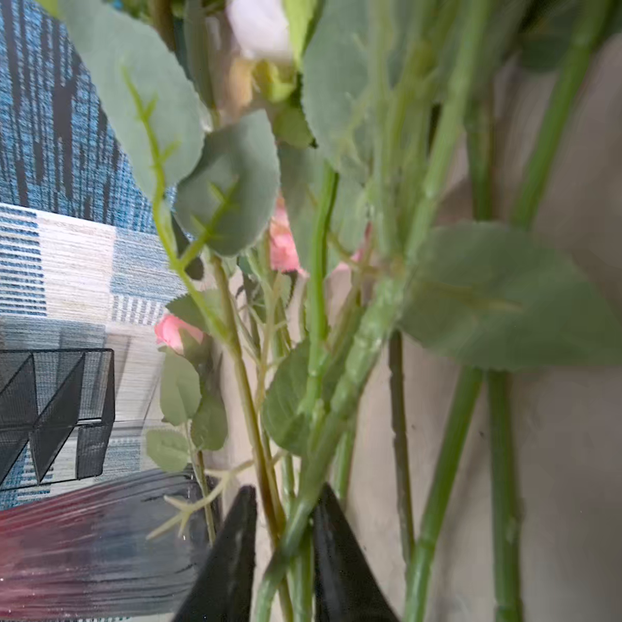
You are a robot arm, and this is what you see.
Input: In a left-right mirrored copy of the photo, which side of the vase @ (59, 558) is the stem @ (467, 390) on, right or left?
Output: left
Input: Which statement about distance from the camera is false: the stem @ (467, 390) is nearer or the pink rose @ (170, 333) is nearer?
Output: the pink rose is nearer
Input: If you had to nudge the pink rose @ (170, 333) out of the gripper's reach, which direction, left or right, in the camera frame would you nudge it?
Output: left
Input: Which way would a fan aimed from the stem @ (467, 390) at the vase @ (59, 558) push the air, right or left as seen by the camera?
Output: left
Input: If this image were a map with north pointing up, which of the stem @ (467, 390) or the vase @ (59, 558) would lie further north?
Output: the stem
